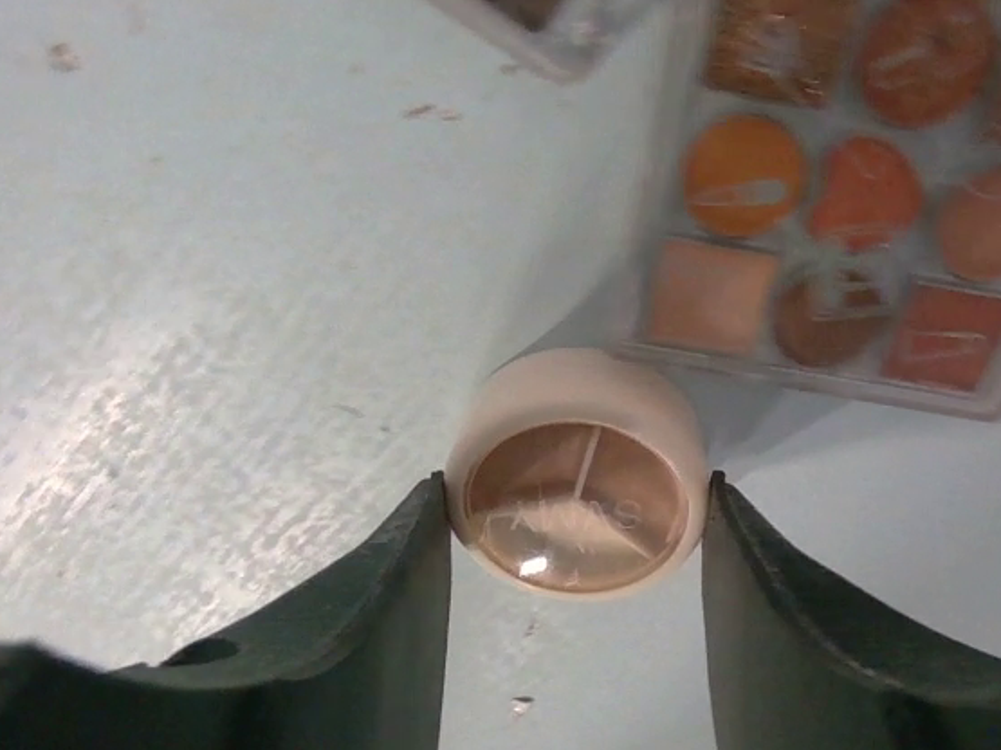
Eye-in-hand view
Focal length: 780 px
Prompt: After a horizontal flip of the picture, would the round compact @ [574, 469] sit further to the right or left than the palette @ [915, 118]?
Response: right

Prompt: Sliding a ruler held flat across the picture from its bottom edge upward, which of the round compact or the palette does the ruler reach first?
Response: the round compact

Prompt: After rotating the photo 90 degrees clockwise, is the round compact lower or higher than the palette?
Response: higher

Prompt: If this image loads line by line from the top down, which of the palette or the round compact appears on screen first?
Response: the palette

